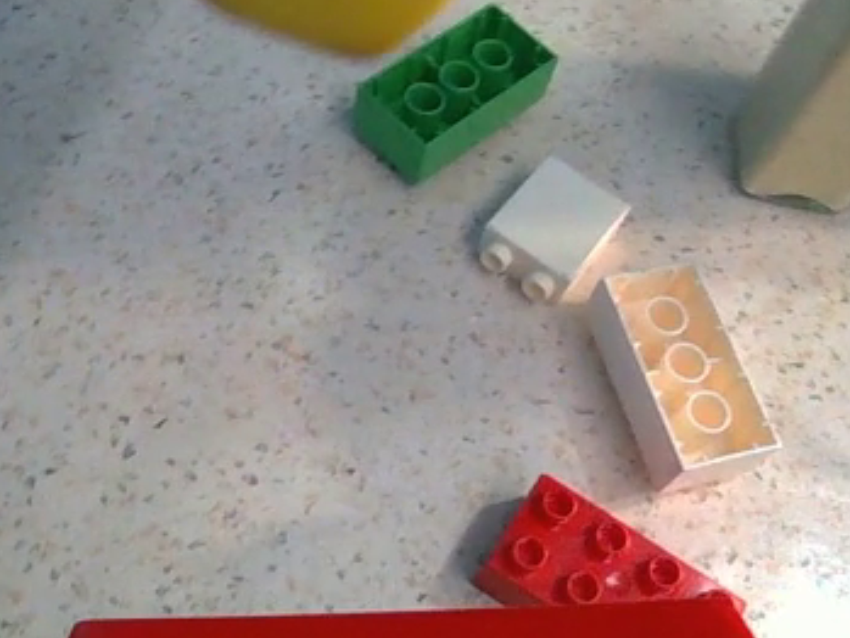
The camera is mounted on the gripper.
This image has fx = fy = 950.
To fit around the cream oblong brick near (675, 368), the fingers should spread 3.5cm.
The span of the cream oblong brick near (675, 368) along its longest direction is 6.5cm.
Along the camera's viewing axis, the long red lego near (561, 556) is 24.6cm out.
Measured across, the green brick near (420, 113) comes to 3.6cm.
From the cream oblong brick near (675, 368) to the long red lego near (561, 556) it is 6.8cm.
